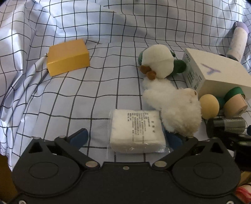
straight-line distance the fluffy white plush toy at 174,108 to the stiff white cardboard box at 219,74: 12 cm
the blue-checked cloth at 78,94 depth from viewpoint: 17 cm
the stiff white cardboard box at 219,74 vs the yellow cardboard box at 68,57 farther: the yellow cardboard box
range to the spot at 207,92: 15 cm
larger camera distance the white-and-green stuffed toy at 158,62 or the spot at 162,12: the spot at 162,12
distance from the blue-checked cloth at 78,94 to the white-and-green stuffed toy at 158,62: 13 cm
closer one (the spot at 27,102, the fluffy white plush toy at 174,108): the fluffy white plush toy at 174,108
